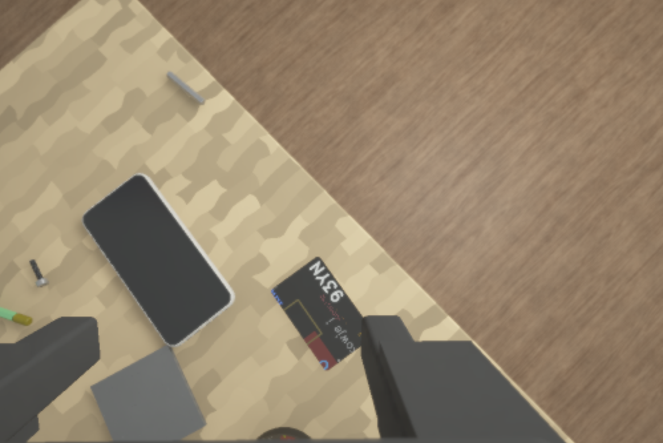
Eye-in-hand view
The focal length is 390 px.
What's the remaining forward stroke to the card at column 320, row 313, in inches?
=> 8.1 in.
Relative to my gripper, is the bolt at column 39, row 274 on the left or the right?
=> Left.
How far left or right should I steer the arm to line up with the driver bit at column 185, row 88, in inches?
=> Left 3.7 in.
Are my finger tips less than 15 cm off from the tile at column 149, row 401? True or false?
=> False.
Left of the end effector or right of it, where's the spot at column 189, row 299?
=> Left.
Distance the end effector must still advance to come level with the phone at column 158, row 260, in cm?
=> 22.1 cm.
